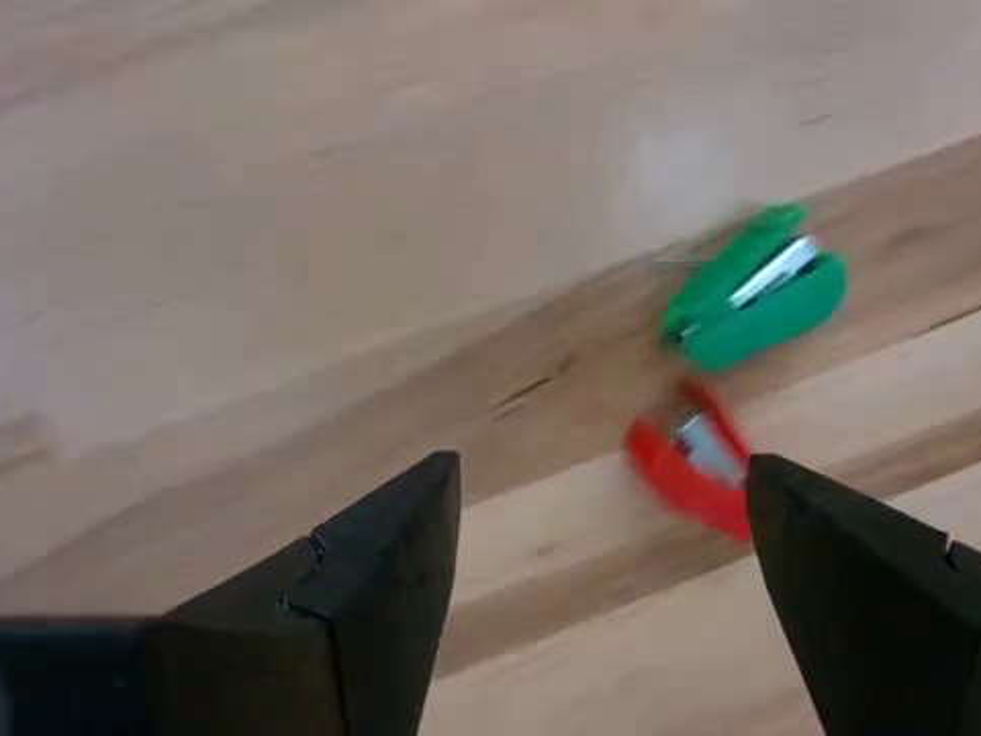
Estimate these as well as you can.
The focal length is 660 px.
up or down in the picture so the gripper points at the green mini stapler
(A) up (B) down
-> A
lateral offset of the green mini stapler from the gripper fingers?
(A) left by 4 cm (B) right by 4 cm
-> B
